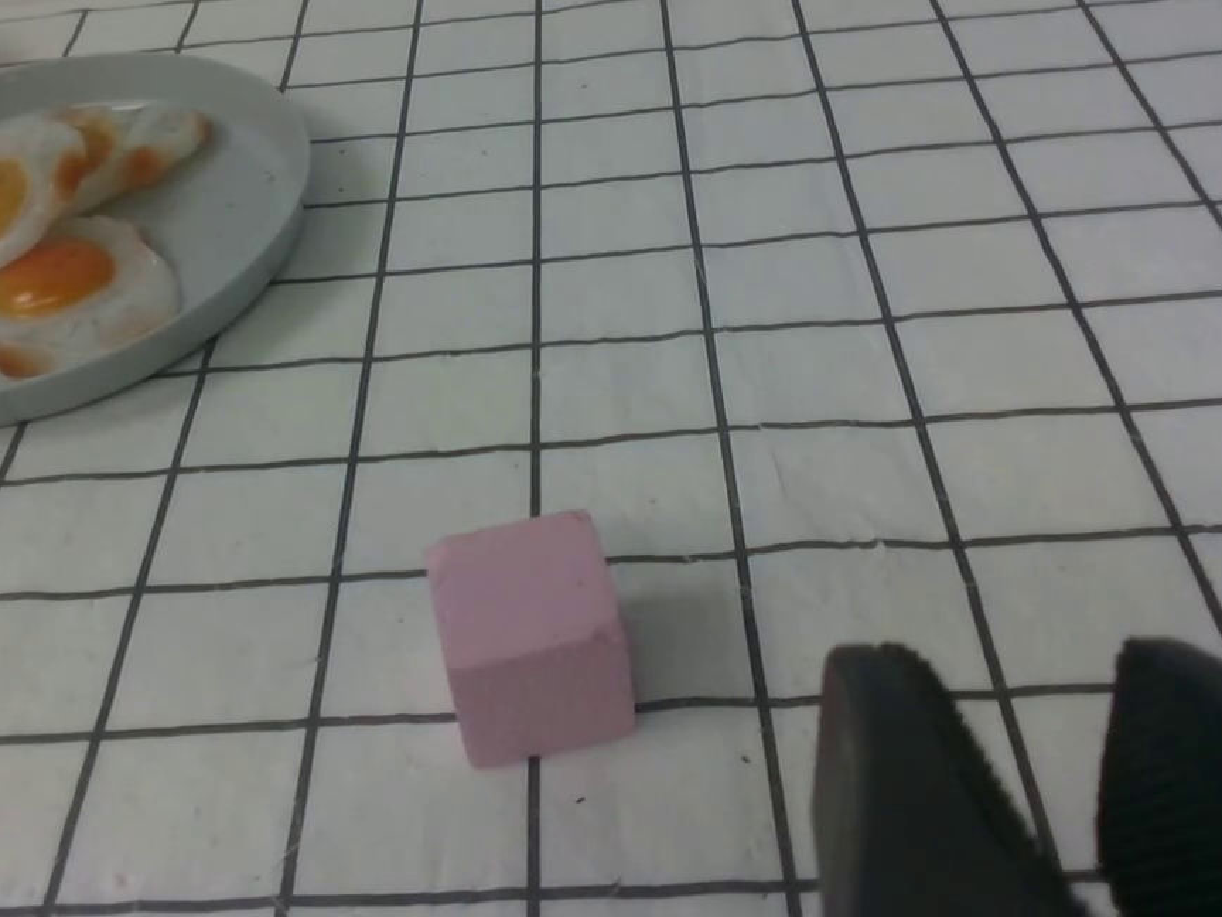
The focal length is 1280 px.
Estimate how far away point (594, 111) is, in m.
0.441
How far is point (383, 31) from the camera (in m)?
0.502
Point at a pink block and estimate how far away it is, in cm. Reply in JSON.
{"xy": [521, 582], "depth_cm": 25.1}
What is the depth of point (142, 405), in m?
0.358
